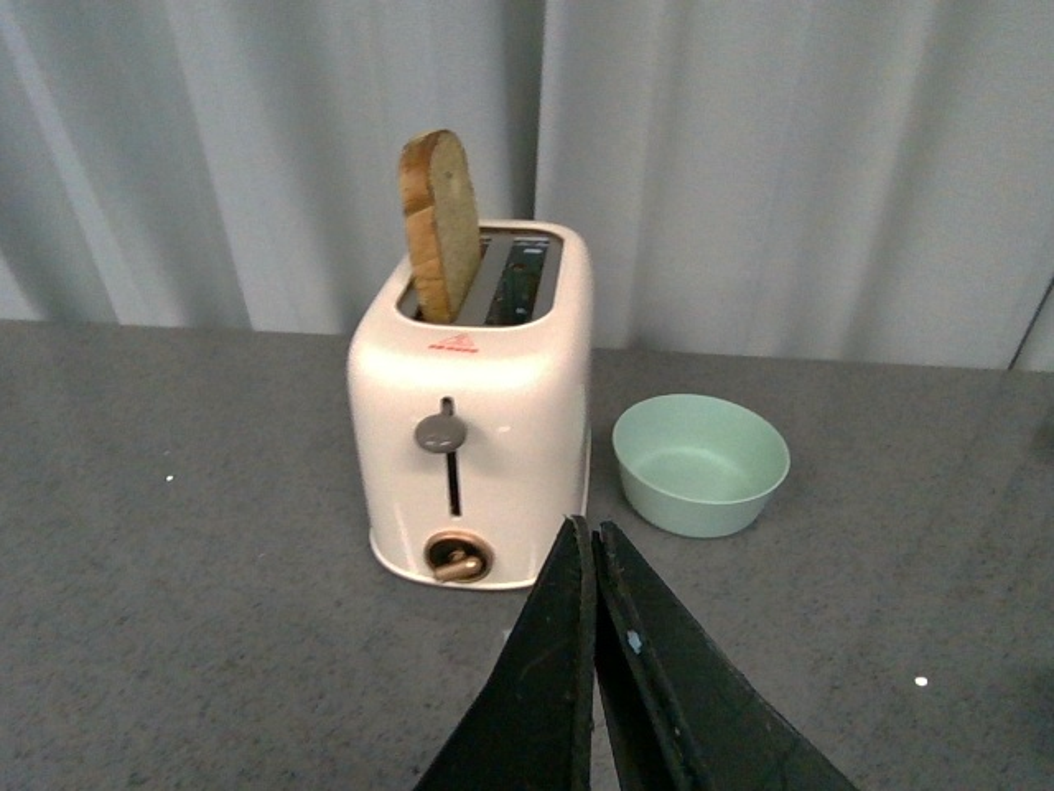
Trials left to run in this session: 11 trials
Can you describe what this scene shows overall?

A cream toaster stands on a dark grey surface with a slice of bread sticking up from one of its slots. A mint-green bowl sits to its right, and a pale curtain hangs behind them. Dark gripper fingers reach in from the bottom of the view.

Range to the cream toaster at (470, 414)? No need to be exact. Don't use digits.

Twelve inches.

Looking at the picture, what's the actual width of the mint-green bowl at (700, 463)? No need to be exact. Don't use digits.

Five inches.

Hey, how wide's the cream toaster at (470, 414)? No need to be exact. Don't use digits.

Five inches.

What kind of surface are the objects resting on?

They rest on a dark grey, speckled flat surface.

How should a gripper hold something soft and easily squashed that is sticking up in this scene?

Gently, with a light grip

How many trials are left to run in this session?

11 trials

